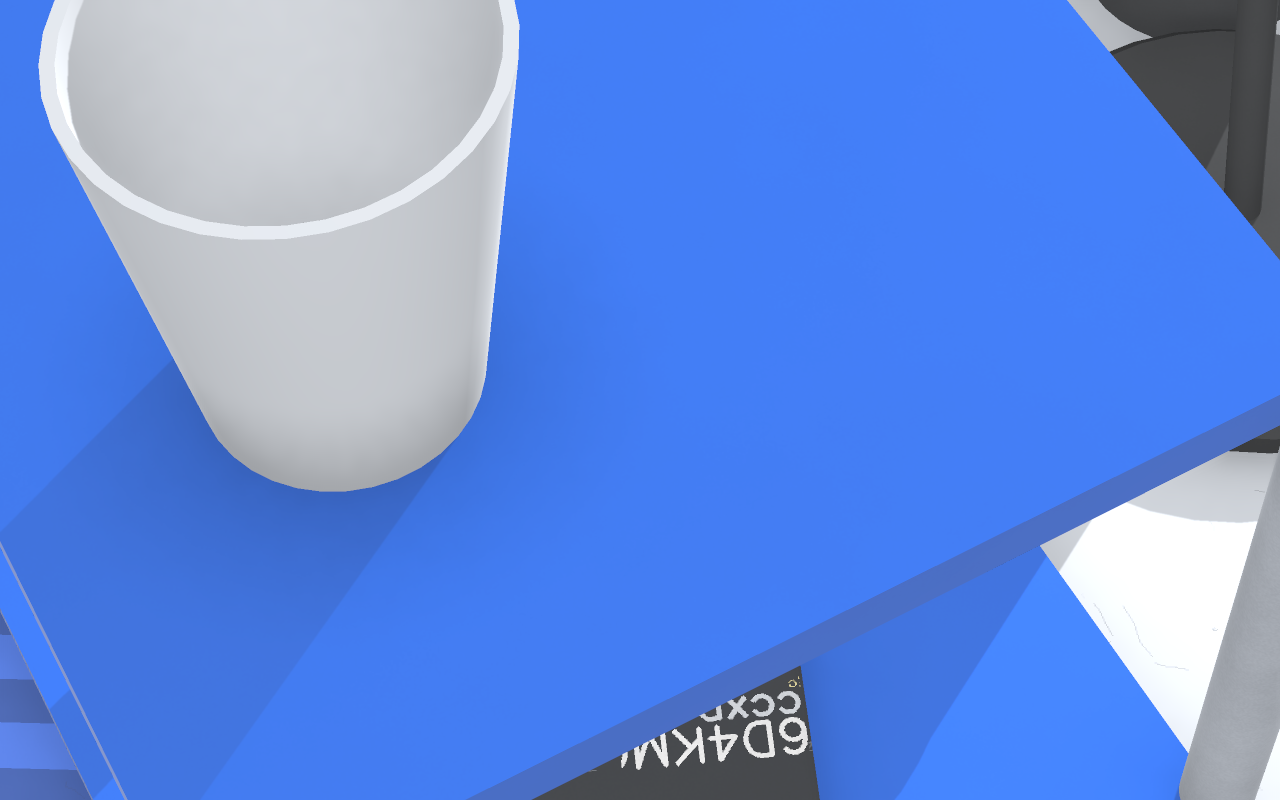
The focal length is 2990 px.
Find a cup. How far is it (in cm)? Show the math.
Position in the image: (291, 140)
Edge pixels: (114, 246), (498, 246)
Span in pixels = 498 − 114 = 384 px
Actual span ≈ 7.6 cm
Depth = focal length × actual span ÷ span in pixels = 2990 × 7.6 ÷ 384 = 59.2 cm
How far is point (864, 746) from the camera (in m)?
0.846
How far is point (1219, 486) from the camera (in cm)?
90.6
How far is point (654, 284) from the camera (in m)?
0.664
